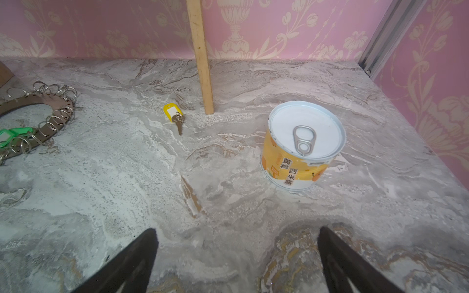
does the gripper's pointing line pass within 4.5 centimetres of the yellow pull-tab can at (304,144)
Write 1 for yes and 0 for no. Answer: 0
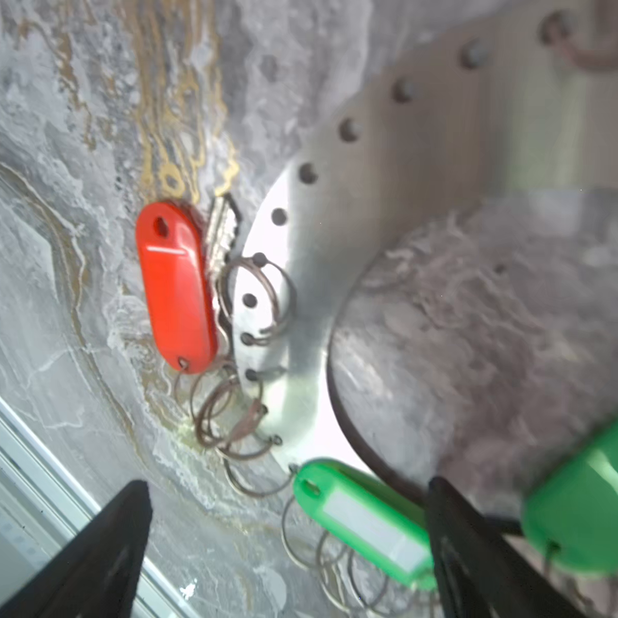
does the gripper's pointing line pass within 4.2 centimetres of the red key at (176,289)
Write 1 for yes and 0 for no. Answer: 0
